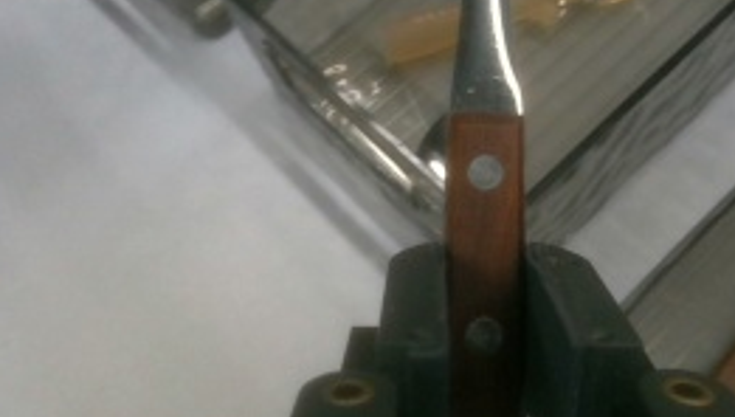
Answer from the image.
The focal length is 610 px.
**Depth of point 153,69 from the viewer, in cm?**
31.4 cm

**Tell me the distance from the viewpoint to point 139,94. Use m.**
0.309 m

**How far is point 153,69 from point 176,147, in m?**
0.049 m

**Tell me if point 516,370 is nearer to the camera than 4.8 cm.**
no

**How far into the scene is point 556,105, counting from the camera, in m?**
0.256 m

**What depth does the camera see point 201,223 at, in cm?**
27.1 cm

